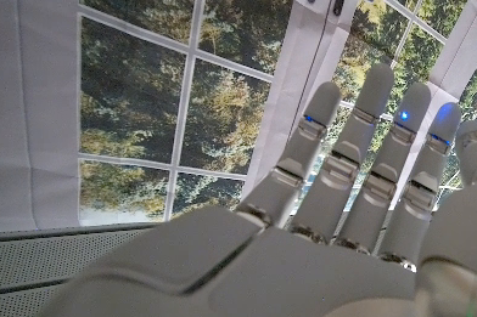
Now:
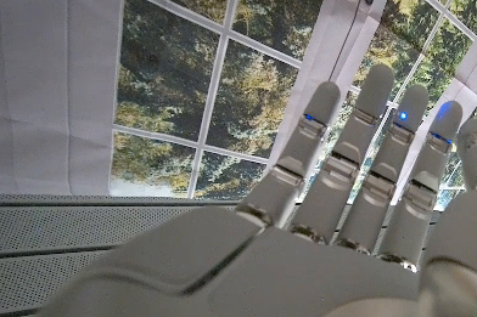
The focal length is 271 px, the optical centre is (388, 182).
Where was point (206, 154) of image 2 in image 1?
[181, 176]
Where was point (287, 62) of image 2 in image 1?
[259, 77]
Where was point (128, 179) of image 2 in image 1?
[99, 207]
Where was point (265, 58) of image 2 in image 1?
[235, 75]
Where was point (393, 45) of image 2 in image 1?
[365, 53]
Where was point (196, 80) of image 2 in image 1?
[164, 102]
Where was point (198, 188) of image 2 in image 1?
[175, 211]
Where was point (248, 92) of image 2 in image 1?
[220, 110]
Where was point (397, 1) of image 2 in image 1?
[365, 11]
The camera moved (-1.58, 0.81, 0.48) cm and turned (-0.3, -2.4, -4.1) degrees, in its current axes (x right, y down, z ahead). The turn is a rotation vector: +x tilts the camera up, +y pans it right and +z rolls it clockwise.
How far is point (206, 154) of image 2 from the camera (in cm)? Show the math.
In image 1: (181, 176)
Lens distortion: small
Corrected for the turn = (181, 176) rotated by (0.3, 2.4, 4.1) degrees = (199, 161)
Parallax in x = 199 − 206 = -7 px, too small to triangulate
Estimated depth ≈ 50.8 cm
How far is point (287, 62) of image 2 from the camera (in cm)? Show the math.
In image 1: (259, 77)
Lens distortion: small, but non-square pixels can throw off triangulation
Estimated depth ≈ 46.9 cm
